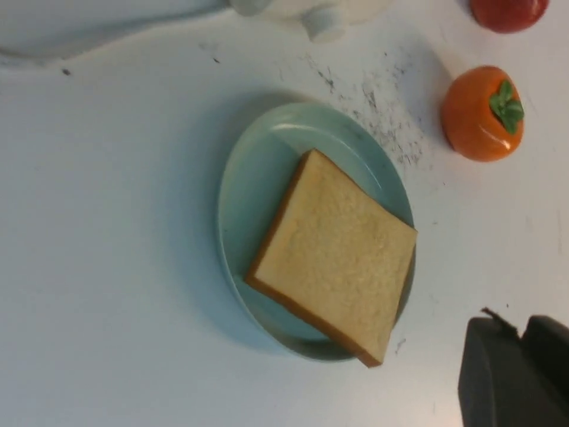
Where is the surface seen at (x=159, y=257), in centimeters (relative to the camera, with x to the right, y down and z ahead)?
(-7.4, 2.6, 32.3)

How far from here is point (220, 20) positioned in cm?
37.8

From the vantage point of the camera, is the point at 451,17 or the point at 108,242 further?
the point at 451,17

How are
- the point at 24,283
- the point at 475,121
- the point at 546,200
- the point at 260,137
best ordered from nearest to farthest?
1. the point at 24,283
2. the point at 260,137
3. the point at 475,121
4. the point at 546,200

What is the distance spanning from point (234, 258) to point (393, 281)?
123 millimetres

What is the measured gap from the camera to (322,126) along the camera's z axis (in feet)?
1.33

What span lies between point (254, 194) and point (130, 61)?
113 millimetres

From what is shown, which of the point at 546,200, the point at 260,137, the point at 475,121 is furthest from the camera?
the point at 546,200

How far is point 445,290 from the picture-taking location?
1.564 ft

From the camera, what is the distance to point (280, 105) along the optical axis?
399 mm

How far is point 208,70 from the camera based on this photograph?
367 millimetres

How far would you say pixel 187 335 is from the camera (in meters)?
0.33

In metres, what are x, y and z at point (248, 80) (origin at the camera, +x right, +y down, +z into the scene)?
(-0.025, -0.095, 0.385)

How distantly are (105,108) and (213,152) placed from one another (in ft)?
0.24

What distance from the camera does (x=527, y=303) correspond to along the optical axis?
1.816 feet

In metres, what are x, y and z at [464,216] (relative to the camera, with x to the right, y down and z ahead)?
(0.174, 0.003, 0.511)

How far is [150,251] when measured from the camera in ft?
1.05

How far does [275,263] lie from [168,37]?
6.35 inches

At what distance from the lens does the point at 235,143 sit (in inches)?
14.50

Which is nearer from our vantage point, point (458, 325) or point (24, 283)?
point (24, 283)

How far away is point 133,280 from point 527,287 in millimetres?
426

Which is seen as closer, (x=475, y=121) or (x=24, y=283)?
(x=24, y=283)

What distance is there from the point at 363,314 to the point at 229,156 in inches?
5.57
